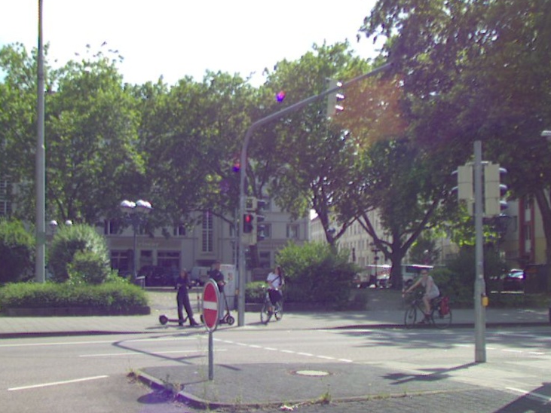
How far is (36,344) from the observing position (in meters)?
17.2

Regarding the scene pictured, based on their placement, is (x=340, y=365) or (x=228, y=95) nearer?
(x=340, y=365)

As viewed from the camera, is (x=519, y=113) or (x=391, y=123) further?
(x=391, y=123)

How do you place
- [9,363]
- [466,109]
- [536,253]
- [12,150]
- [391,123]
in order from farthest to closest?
1. [536,253]
2. [12,150]
3. [391,123]
4. [466,109]
5. [9,363]

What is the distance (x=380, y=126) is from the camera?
46.5m

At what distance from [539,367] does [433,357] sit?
2.06 m

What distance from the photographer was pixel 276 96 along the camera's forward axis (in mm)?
62565

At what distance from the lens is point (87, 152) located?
160ft

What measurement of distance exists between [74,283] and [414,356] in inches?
573

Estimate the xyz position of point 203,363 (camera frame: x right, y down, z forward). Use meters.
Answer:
(-1.20, 2.53, 12.30)

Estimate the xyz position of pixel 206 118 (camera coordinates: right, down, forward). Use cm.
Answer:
(-515, -629, 5567)

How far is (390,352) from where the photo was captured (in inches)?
581

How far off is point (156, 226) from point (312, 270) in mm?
24179

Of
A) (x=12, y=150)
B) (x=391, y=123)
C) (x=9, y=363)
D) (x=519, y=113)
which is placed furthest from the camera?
(x=12, y=150)

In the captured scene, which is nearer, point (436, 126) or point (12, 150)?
point (436, 126)

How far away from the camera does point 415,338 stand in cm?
1940

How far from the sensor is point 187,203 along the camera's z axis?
62859 mm

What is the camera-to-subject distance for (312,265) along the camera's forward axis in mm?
27495

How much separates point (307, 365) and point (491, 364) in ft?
9.49

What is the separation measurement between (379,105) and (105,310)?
36021 millimetres

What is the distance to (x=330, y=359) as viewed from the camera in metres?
13.2

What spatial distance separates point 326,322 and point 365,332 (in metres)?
2.35

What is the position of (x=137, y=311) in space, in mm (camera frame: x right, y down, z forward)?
(-4508, 3345, 24132)
